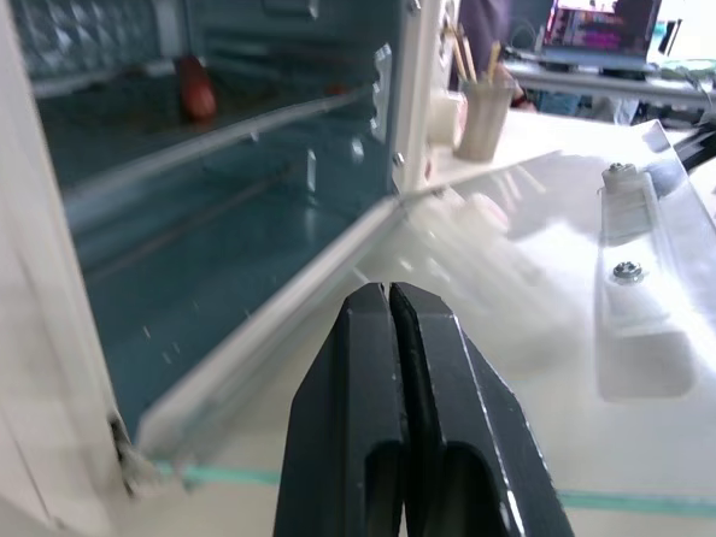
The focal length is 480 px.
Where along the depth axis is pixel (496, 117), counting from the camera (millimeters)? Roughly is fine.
558 millimetres

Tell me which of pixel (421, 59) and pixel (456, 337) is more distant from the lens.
pixel (421, 59)

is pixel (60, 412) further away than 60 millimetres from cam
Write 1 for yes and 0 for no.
1

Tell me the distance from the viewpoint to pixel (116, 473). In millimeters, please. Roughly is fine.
152 millimetres

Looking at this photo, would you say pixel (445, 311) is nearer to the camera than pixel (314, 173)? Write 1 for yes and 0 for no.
1

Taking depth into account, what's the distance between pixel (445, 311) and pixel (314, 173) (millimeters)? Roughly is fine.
331 millimetres

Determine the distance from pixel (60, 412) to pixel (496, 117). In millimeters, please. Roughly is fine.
537 millimetres

